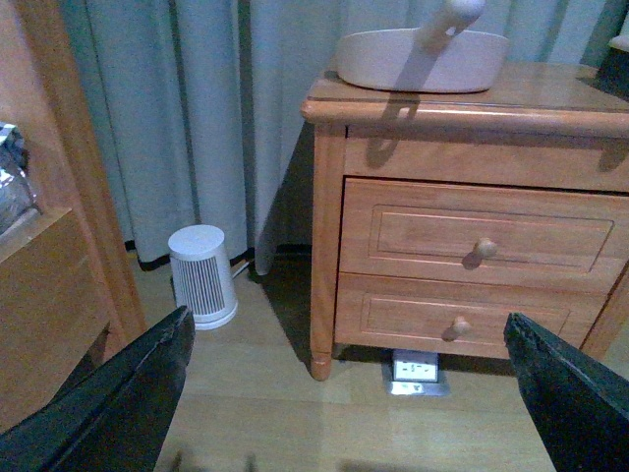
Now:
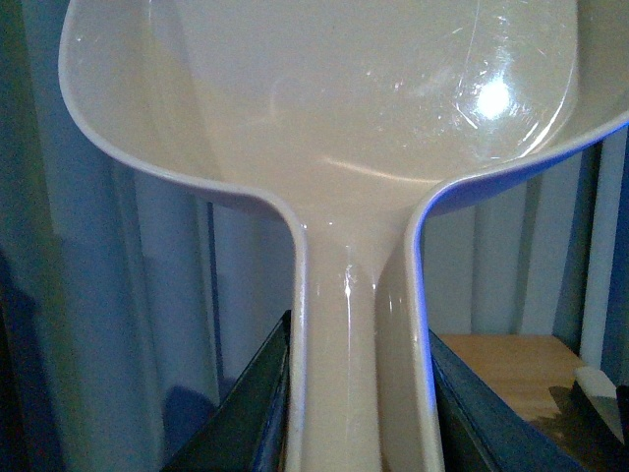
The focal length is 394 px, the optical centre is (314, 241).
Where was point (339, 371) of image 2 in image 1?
moved
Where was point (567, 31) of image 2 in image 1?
out of view
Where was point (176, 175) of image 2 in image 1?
out of view
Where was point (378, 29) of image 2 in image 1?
out of view
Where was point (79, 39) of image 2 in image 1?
out of view
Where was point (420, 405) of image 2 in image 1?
moved
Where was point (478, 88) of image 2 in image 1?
out of view
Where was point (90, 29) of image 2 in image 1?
out of view
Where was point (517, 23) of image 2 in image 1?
out of view
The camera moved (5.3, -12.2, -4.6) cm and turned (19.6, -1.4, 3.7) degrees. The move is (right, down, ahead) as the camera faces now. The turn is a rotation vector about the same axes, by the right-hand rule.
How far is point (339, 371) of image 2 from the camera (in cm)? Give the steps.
Match in image 1: it moved, so can't triangulate
Depth by eye ≈ 8.5 cm
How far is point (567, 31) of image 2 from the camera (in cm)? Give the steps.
Match in image 1: out of view, so can't triangulate
Depth by eye ≈ 17.0 cm
